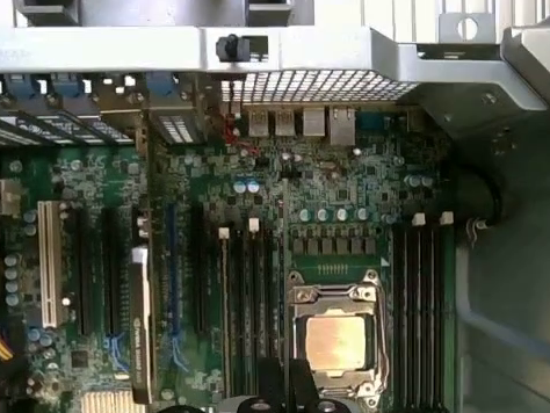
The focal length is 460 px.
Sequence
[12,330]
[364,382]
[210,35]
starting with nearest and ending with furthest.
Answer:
[210,35] < [12,330] < [364,382]

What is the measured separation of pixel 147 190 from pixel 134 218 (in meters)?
0.07

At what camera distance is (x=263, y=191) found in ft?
1.07

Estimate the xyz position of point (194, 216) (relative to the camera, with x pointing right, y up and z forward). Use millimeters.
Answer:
(-57, -7, 318)

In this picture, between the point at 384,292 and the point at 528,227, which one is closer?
the point at 528,227

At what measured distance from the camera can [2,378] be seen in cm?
23.7

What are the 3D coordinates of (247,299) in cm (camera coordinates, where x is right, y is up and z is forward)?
(-2.0, -6.6, 32.1)

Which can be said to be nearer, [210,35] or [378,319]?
[210,35]

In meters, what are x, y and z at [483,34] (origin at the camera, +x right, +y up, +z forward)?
(0.089, 0.073, 0.203)

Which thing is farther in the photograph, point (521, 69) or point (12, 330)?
point (12, 330)

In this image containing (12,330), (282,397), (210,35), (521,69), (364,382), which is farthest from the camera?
(364,382)

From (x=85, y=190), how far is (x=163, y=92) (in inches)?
5.54

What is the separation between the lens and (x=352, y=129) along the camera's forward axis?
0.999 feet

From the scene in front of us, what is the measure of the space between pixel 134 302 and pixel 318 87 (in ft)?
0.52

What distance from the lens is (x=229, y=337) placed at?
1.049ft

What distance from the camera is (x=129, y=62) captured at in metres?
0.17

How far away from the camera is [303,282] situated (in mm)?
328

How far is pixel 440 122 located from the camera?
11.31 inches

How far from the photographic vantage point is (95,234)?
1.030ft

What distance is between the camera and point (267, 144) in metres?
0.33

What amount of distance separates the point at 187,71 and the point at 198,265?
173 millimetres

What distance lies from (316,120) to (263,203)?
2.69 inches

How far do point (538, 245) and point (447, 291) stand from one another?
9.8 centimetres
